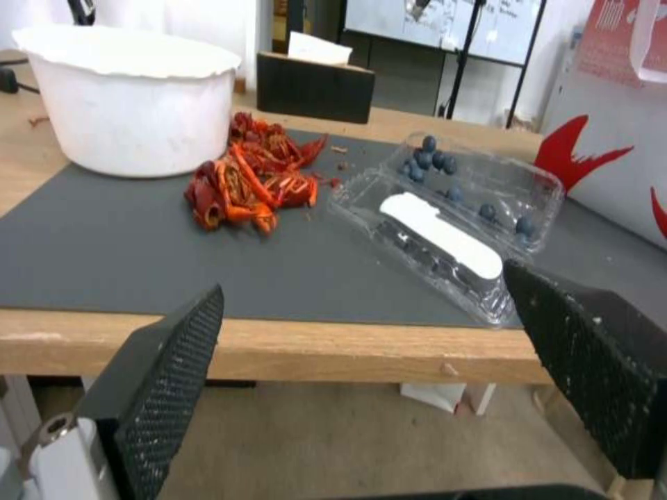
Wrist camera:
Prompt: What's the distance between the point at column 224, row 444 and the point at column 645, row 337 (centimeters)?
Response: I'd say 109.2 cm.

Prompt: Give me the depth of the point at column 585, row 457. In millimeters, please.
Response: Roughly 1165 mm.

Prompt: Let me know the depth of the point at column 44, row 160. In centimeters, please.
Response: It's 36.9 cm away.

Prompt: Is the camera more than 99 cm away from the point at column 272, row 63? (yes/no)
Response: no

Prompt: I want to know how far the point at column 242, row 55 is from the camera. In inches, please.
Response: I'd estimate 29.1 in.

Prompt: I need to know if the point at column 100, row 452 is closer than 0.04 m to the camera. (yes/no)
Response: no

